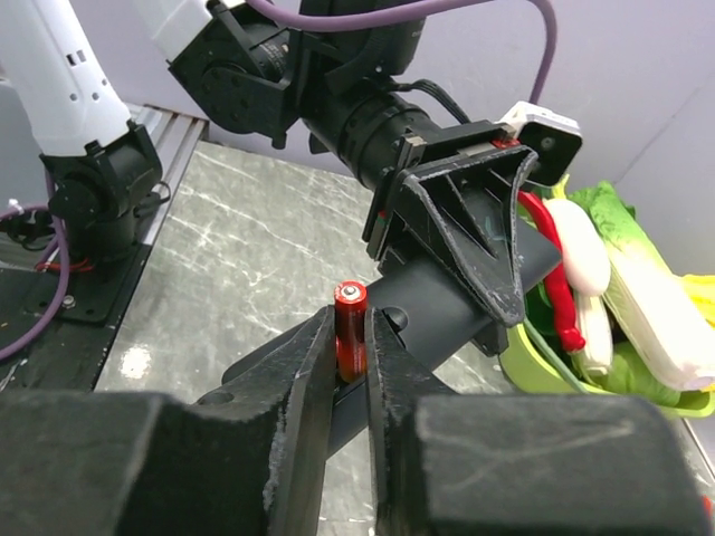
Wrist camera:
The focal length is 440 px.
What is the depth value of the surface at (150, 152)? 409 millimetres.
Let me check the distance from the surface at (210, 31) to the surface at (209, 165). 399 millimetres.
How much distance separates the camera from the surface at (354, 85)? 269 millimetres.
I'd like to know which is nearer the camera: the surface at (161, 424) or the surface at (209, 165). The surface at (161, 424).
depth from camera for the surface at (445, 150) 233 millimetres.
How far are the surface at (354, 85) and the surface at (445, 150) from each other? 78 millimetres.
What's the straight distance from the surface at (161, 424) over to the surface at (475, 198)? 222 millimetres.
